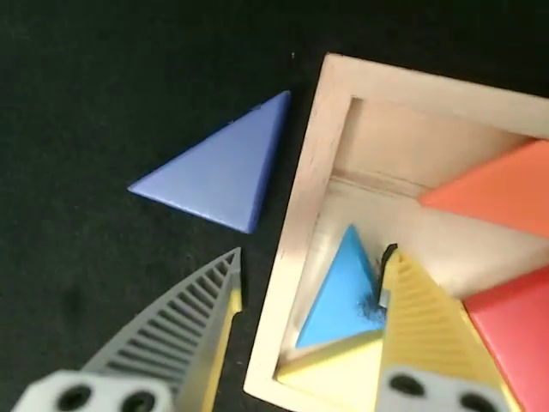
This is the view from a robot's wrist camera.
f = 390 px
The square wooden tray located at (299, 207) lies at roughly 0.12 meters from the camera.
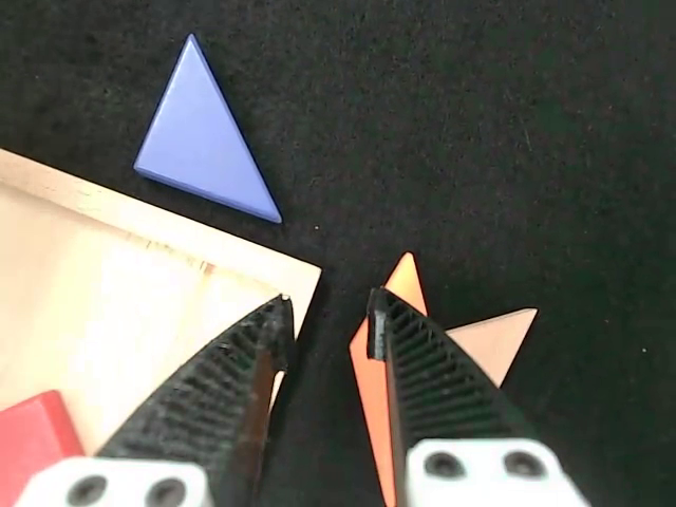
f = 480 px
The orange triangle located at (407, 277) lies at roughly 0.15 meters from the camera.
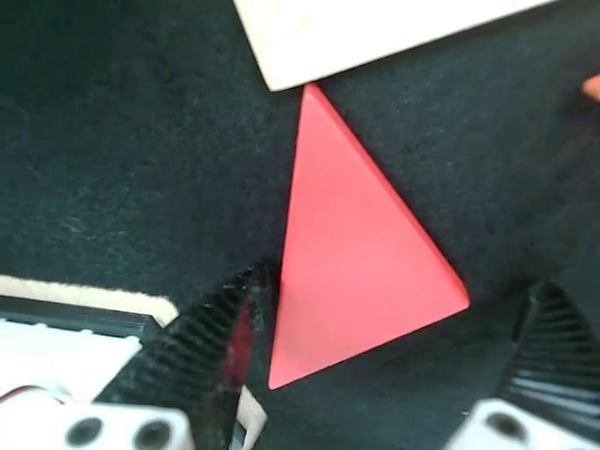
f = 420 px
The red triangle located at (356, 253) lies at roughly 0.11 meters from the camera.
